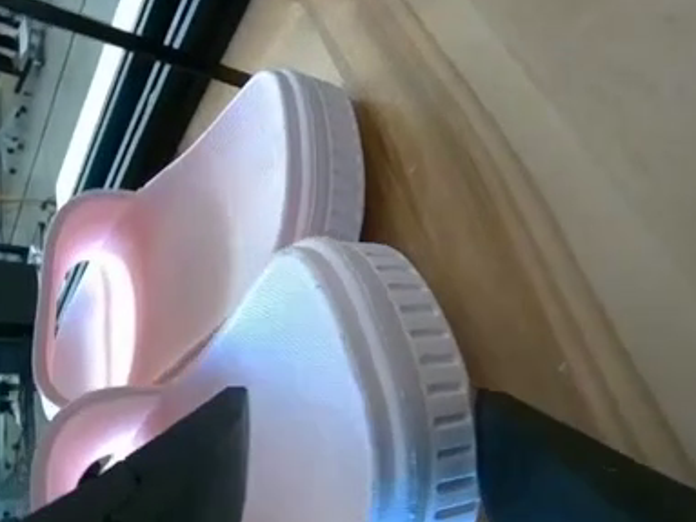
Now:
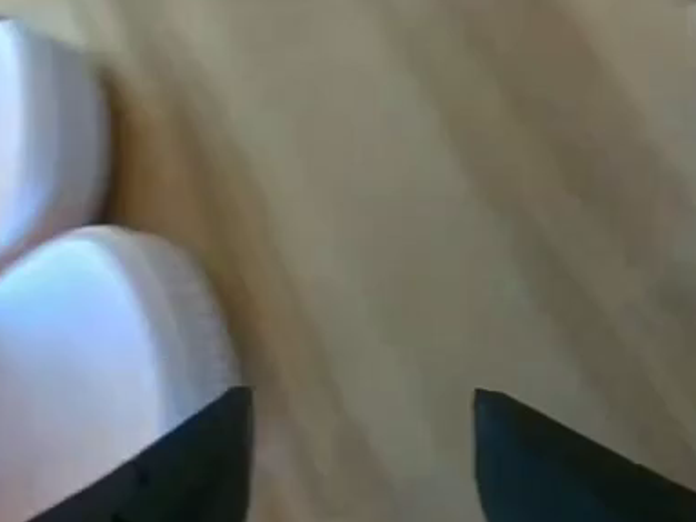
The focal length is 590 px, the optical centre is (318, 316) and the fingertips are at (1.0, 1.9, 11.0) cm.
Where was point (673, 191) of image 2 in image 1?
out of view
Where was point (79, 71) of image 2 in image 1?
[337, 103]
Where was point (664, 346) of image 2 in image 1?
out of view
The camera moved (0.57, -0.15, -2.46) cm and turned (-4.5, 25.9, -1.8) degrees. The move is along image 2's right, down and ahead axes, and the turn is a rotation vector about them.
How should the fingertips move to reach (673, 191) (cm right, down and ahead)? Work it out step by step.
Match in image 1: out of view, so can't triangulate
Depth ≈ 11.4 cm
Right of the camera = (x - centre x) * depth / focal length = (673 - 318) * 11.4 / 590 = 6.9 cm
Down from the camera = (y - centre y) * depth / focal length = (191 - 316) * 11.4 / 590 = -2.4 cm
Offset = (right, down, depth) - fingertips = (6.9, -2.4, 11.4) - (1.0, 1.9, 11.0) = (5.9, -4.3, 0.4) cm
Is that point where the fingertips would close? no
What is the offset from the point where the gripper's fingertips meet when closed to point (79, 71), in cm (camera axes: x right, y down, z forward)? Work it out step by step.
Match in image 1: (337, 103)
Lens distortion: small
Corrected for the turn = (337, 103) rotated by (4.5, -25.9, 1.8) degrees = (59, 22)
Parallax in y = 22 - 71 = -49 px
Pixels from centre = 22 - 316 = -294 px
Depth = (focal length * move down - pixels from centre * move ahead) / parallax = (590 * (-0.15) - (-294) * (-2.46)) / (-49) = (-88.5 - 723.24) / (-49) = -811.74 / (-49) = 16.6 cm
Right of the camera = (x - centre x) * depth / focal length = (79 - 318) * 16.6 / 590 = -6.7 cm
Down from the camera = (y - centre y) * depth / focal length = (71 - 316) * 16.6 / 590 = -6.9 cm
Offset = (right, down, depth) - fingertips = (-6.7, -6.9, 16.6) - (1.0, 1.9, 11.0) = (-7.7, -8.8, 5.6) cm
Is that point where the fingertips would close? no
